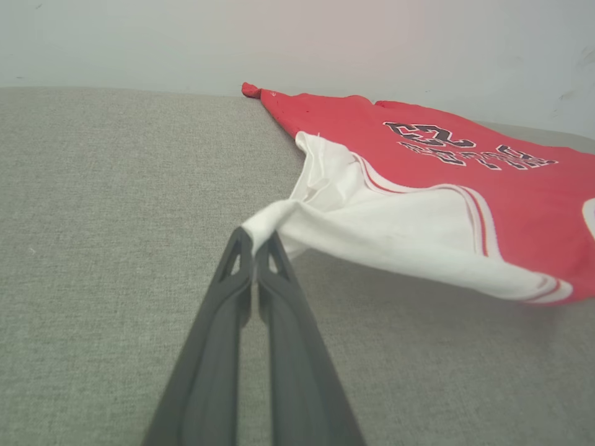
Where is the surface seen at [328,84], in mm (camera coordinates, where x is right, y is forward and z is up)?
(57, 568, 262)

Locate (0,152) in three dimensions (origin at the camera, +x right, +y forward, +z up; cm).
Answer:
(-25.2, 22.2, 6.0)

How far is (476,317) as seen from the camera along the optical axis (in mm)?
215

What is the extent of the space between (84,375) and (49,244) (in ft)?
0.293

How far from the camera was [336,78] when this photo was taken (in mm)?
563

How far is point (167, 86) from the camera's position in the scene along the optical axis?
19.59 inches

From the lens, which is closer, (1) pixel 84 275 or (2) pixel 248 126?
(1) pixel 84 275

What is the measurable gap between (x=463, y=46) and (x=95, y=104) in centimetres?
62.8

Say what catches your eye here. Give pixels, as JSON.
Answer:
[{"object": "garment", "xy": [520, 186]}]

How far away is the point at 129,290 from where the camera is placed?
0.552 feet

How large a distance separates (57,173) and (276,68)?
1.358 ft

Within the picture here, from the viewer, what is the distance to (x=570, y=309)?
9.50 inches

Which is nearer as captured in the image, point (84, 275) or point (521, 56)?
point (84, 275)

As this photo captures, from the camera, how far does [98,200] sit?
20.6cm

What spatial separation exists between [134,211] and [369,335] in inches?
7.00

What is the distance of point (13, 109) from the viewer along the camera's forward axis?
0.272m

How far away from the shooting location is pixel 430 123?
1.343 feet

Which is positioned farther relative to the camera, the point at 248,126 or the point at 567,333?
the point at 248,126
